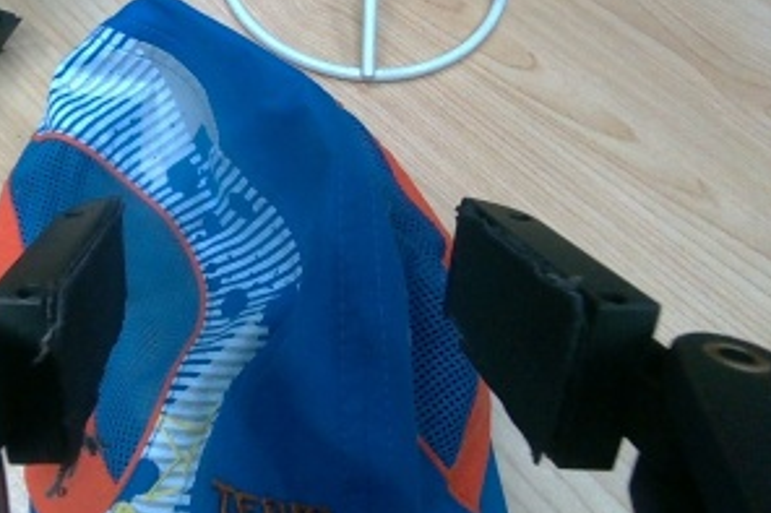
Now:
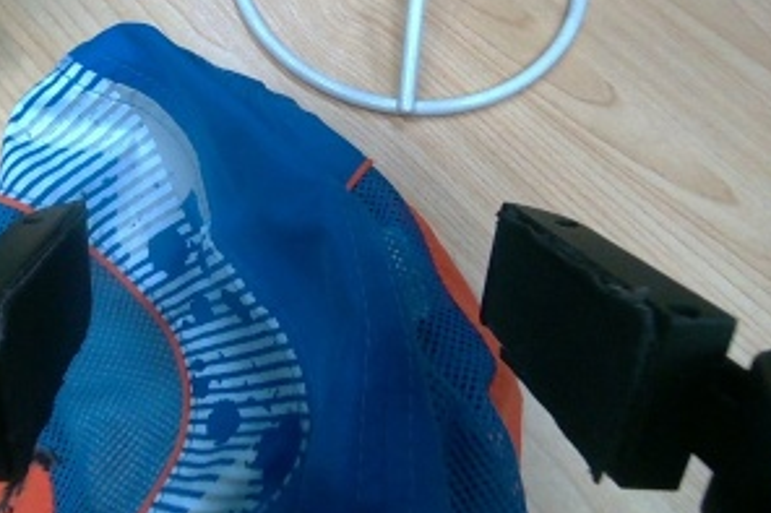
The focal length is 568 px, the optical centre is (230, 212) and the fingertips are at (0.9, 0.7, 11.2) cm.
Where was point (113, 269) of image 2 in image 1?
[139, 192]
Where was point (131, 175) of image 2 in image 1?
[152, 117]
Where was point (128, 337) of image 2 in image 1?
[151, 248]
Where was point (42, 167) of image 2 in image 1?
[82, 110]
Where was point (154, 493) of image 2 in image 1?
[177, 366]
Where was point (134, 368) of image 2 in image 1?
[157, 274]
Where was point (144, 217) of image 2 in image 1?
[163, 151]
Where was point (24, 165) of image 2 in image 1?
[68, 109]
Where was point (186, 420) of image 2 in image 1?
[203, 308]
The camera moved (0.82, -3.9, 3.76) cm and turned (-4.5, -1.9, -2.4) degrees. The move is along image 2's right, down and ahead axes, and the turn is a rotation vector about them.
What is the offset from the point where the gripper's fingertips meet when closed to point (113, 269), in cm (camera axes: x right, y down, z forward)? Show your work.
Same point in image 1: (139, 192)
Lens distortion: small
With the camera's turn undone = (139, 192) rotated by (4.5, 1.9, 2.4) degrees = (160, 144)
Parallax in y = 144 − 269 = -125 px
Pixels from centre = 144 − 212 = -68 px
Depth = (focal length × move down − pixels from centre × move ahead) ÷ parallax = (568 × (-3.9) − (-68) × 3.76) ÷ (-125) = (-2215.2 − (-255.68)) ÷ (-125) = -1959.52 ÷ (-125) = 15.7 cm
Right of the camera = (x − centre x) × depth ÷ focal length = (113 − 230) × 15.7 ÷ 568 = -3.2 cm
Down from the camera = (y − centre y) × depth ÷ focal length = (269 − 212) × 15.7 ÷ 568 = 1.6 cm
From the fingertips = (right, down, depth) − fingertips = (-3.2, 1.6, 15.7) − (0.9, 0.7, 11.2) = (-4.1, 0.9, 4.5) cm
Between the fingers? no
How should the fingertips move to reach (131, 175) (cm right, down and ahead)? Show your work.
Same point in image 1: (152, 117)
Lens distortion: small
With the camera's turn undone = (152, 117) rotated by (4.5, 1.9, 2.4) degrees = (175, 68)
Parallax in y = 68 − 175 = -107 px
Pixels from centre = 68 − 212 = -144 px
Depth = (focal length × move down − pixels from centre × move ahead) ÷ parallax = (568 × (-3.9) − (-144) × 3.76) ÷ (-107) = (-2215.2 − (-541.44)) ÷ (-107) = -1673.76 ÷ (-107) = 15.6 cm
Right of the camera = (x − centre x) × depth ÷ focal length = (131 − 230) × 15.6 ÷ 568 = -2.7 cm
Down from the camera = (y − centre y) × depth ÷ focal length = (175 − 212) × 15.6 ÷ 568 = -1.0 cm
From the fingertips = (right, down, depth) − fingertips = (-2.7, -1.0, 15.6) − (0.9, 0.7, 11.2) = (-3.6, -1.7, 4.4) cm
Between the fingers? no
